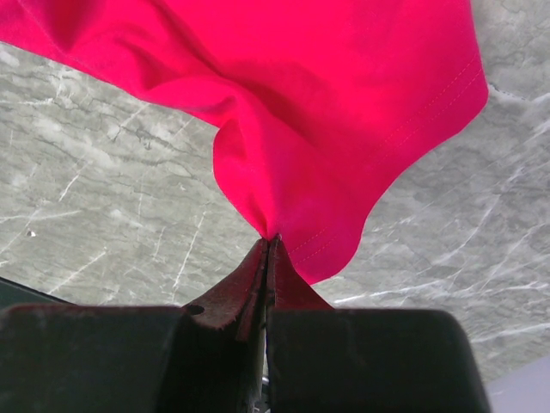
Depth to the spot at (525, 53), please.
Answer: Approx. 15.8 centimetres
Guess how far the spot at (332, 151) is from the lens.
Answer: Approx. 18.7 centimetres
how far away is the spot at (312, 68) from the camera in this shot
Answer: Approx. 16.6 centimetres
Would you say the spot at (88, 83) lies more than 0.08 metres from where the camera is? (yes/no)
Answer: Yes
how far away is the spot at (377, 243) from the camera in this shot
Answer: Approx. 23.3 centimetres
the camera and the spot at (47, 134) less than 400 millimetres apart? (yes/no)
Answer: Yes
